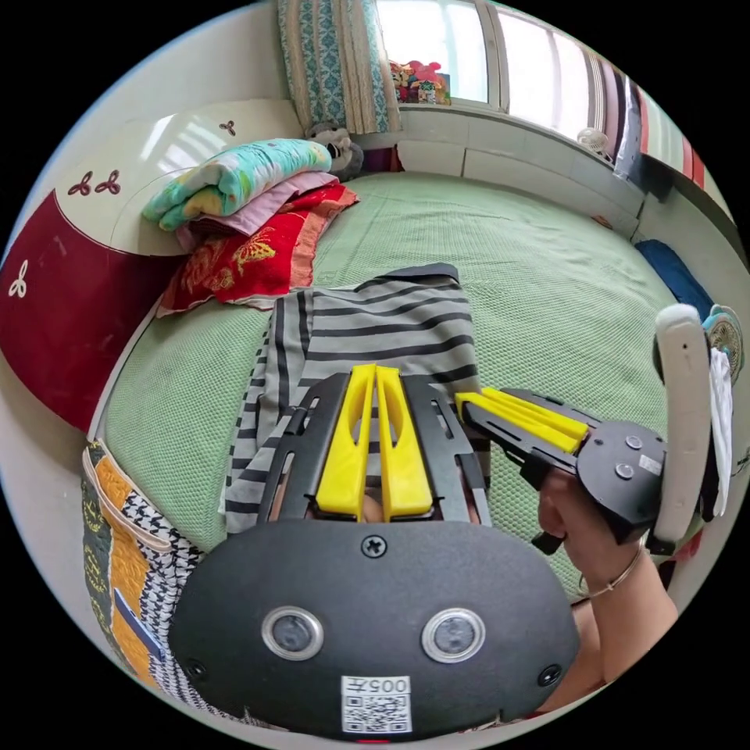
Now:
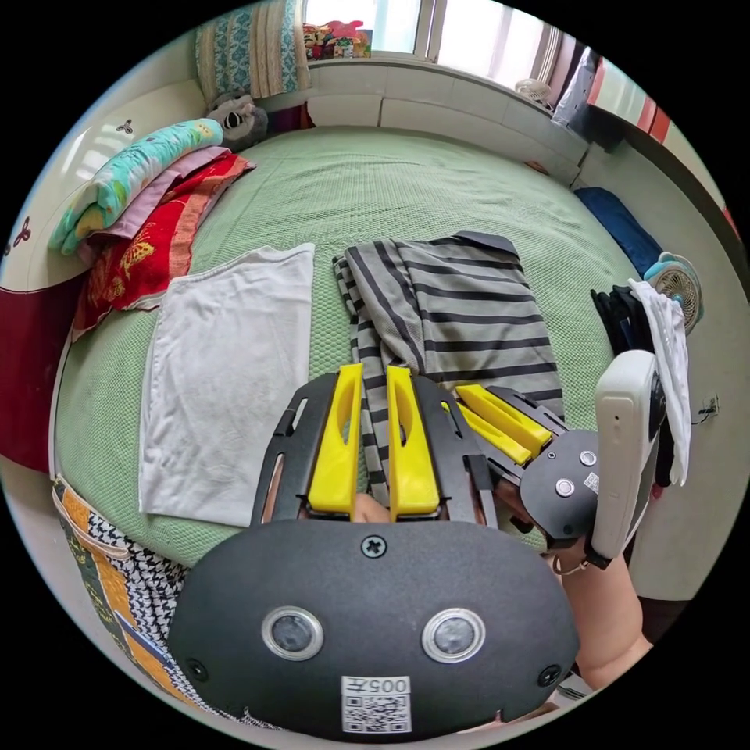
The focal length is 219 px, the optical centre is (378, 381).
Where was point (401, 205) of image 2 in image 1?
[510, 259]
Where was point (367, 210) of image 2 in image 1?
[484, 261]
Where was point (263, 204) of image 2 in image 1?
[381, 237]
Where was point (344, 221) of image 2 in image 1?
[467, 268]
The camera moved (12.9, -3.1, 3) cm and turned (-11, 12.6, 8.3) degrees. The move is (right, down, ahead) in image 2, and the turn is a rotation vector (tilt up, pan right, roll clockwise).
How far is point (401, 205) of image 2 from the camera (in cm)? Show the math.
Same point in image 1: (510, 259)
Lens distortion: too large to triangulate
Depth ≈ 39.3 cm
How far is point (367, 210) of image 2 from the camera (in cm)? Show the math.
Same point in image 1: (484, 261)
Lens distortion: too large to triangulate
Depth ≈ 38.1 cm
